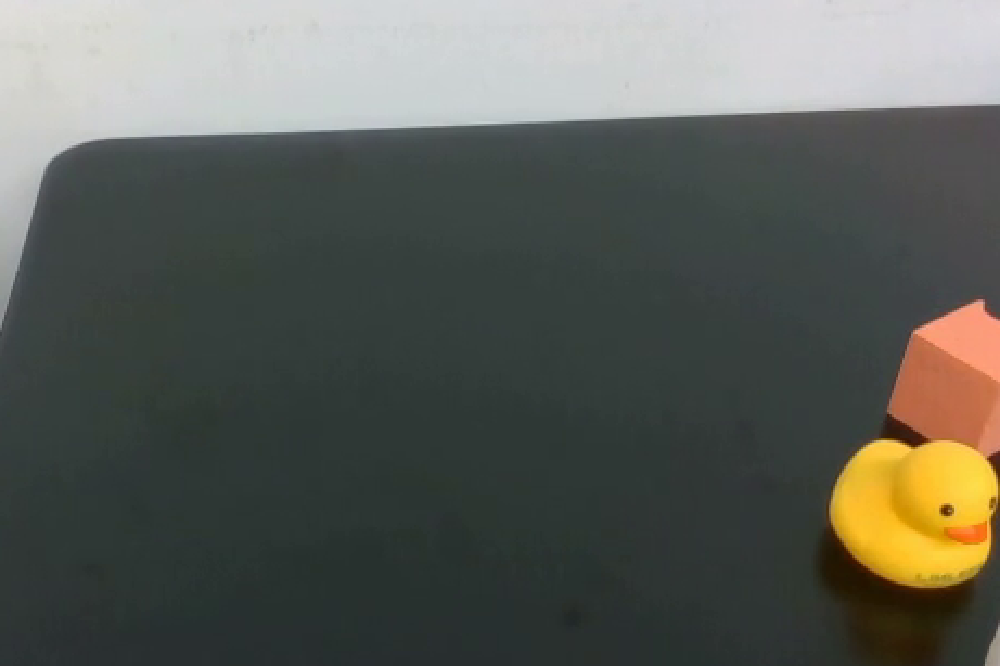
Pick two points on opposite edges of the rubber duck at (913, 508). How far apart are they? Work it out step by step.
True size ≈ 4.3 cm
Edge pixels: (913, 447), (913, 586)
Apparent size = 586 − 447 = 139 px
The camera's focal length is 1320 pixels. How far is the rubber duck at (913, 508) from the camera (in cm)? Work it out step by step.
Distance = focal length × true size / apparent size = 1320 × 4.3 / 139 = 40.8 cm
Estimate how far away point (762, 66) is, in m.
0.664
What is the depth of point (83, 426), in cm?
48.8
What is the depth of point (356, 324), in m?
0.539
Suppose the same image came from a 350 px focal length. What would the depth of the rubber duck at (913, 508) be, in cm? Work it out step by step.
Distance = focal length × true size / apparent size = 350 × 4.3 / 139 = 10.8 cm
